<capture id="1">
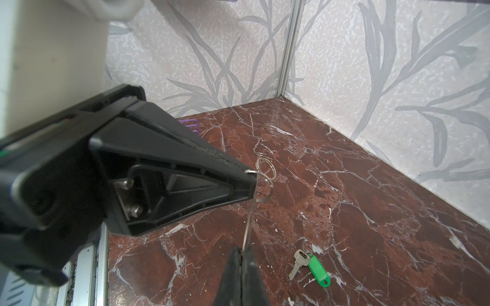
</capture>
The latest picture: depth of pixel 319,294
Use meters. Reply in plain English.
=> Pixel 319,294 has a depth from the camera of 0.274 m.
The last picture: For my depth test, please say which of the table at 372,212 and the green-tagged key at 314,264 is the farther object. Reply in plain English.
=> Depth comparison of the table at 372,212 and the green-tagged key at 314,264: the farther is the table.
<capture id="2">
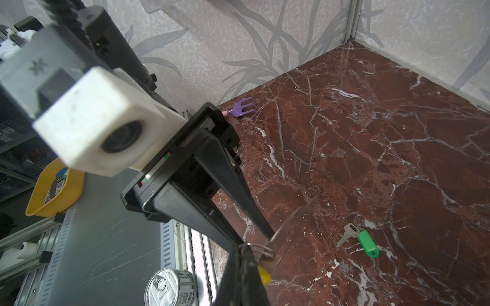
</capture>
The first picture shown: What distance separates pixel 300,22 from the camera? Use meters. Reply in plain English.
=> Pixel 300,22 appears at a camera distance of 0.684 m.
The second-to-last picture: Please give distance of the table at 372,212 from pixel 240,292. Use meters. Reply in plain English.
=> The direct distance between the table at 372,212 and pixel 240,292 works out to 0.447 m.
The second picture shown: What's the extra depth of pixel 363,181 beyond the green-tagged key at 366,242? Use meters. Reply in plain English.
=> The depth gap between the green-tagged key at 366,242 and the farther pixel 363,181 is 0.062 m.
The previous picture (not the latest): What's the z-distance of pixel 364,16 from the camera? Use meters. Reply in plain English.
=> Relative to the camera, pixel 364,16 sits at a depth of 0.504 m.
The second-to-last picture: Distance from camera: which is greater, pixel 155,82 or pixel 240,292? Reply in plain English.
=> Between pixel 155,82 and pixel 240,292, the one lying at greater depth is pixel 155,82.
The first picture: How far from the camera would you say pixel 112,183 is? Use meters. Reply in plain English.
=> Pixel 112,183 sits 0.080 m from the camera.
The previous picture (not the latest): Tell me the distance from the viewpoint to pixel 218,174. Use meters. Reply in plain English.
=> The range from the camera to pixel 218,174 is 0.092 m.
